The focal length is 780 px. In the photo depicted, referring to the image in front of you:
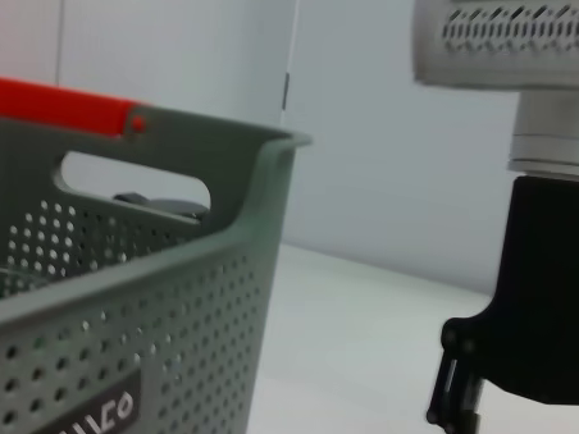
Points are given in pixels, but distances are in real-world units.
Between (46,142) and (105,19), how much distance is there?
0.171 m

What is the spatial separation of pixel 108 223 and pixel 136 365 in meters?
0.205

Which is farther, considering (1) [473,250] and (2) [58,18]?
(1) [473,250]

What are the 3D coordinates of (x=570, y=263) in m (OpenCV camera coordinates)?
(0.110, 0.018, 0.314)

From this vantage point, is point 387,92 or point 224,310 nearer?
point 224,310

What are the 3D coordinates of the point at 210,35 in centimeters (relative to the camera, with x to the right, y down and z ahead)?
(-7.6, -17.7, 75.2)

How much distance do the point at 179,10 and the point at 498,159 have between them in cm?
37.4

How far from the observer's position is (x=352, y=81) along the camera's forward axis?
88.6 centimetres

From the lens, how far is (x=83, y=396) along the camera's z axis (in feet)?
0.839

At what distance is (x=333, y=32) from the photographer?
884mm

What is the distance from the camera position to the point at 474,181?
857 mm

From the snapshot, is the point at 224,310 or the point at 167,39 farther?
the point at 167,39

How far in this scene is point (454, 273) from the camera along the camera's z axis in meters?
0.881

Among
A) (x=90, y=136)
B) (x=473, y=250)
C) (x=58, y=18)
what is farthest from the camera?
(x=473, y=250)

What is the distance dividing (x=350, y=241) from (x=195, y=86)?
0.923 feet

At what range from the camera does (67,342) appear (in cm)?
24.2

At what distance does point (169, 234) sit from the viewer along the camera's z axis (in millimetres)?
459

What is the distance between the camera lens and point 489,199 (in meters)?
0.854

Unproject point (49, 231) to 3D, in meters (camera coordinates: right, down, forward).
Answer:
(-0.151, 0.009, 0.486)

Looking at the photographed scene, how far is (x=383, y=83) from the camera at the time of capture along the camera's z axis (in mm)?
874

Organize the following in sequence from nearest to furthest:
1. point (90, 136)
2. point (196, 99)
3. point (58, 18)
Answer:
point (90, 136)
point (58, 18)
point (196, 99)

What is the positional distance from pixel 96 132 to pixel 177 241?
0.084m

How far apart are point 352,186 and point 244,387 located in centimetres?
53.9
